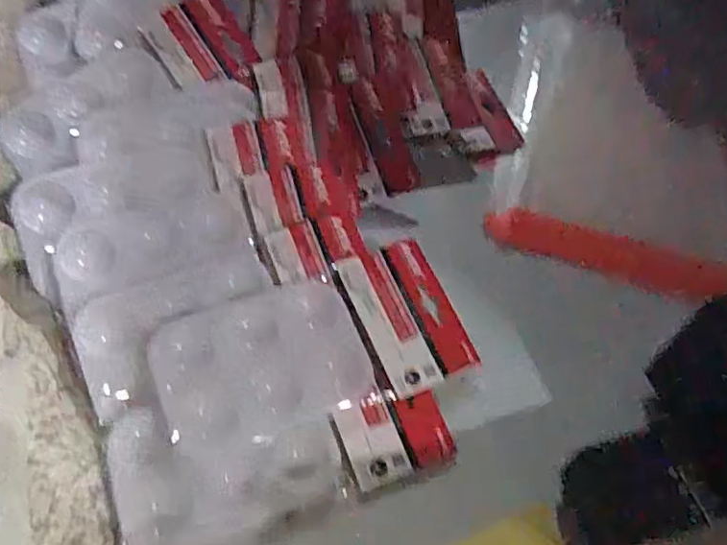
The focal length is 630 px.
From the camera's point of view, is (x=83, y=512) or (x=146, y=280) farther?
(x=146, y=280)

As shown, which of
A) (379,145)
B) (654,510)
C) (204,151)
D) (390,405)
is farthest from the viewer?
(379,145)

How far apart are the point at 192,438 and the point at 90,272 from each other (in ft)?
0.41

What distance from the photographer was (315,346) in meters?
0.39

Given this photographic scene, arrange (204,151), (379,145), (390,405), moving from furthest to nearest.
1. (379,145)
2. (204,151)
3. (390,405)

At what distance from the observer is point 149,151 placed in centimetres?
43.7

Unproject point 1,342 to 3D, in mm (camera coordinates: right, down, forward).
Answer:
(-239, 46, 419)

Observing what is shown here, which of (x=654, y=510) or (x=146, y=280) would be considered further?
(x=146, y=280)

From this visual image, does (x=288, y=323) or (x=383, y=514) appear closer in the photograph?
(x=383, y=514)

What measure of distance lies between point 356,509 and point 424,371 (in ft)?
0.31

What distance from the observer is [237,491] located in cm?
36.2

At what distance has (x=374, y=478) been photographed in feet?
1.22

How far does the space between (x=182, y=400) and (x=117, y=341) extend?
0.184 feet

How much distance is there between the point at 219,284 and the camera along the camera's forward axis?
0.40m

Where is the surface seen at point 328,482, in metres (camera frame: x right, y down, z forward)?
(-0.020, 0.123, 0.368)

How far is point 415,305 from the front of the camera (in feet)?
1.38

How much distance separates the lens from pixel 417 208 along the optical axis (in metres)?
0.49

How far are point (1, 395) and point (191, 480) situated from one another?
0.14 m

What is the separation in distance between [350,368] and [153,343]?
0.12 m

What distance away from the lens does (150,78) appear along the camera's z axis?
461mm

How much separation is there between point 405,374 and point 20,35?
404 mm

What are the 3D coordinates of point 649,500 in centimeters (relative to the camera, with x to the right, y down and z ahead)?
(15.7, 12.5, 34.2)

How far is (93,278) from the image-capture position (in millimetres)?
400
